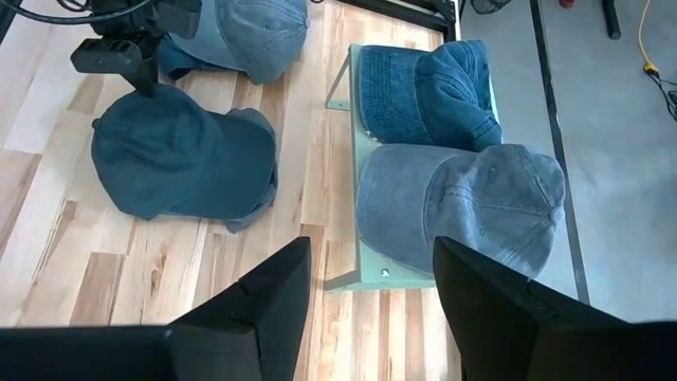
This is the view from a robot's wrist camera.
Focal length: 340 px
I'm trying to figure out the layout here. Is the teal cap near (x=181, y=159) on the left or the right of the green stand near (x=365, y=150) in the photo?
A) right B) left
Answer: B)
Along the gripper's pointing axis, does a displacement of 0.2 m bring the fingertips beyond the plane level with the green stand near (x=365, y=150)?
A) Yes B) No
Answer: B)
